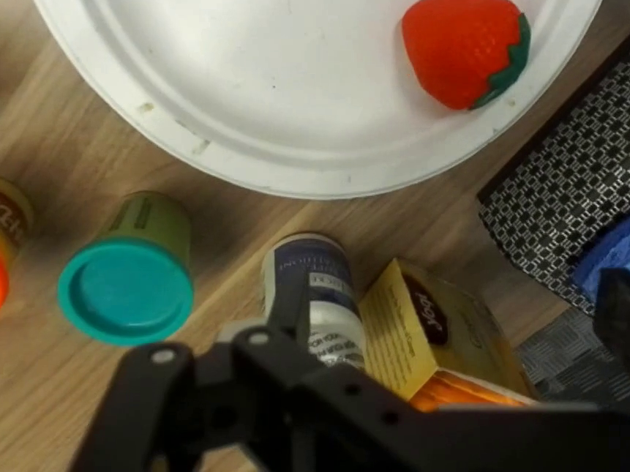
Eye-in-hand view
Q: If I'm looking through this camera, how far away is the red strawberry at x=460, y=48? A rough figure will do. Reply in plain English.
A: About 21 cm.
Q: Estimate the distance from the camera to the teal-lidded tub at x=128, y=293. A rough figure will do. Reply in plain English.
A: Close to 22 cm.
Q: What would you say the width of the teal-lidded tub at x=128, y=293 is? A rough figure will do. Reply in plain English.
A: Somewhere near 6 cm.
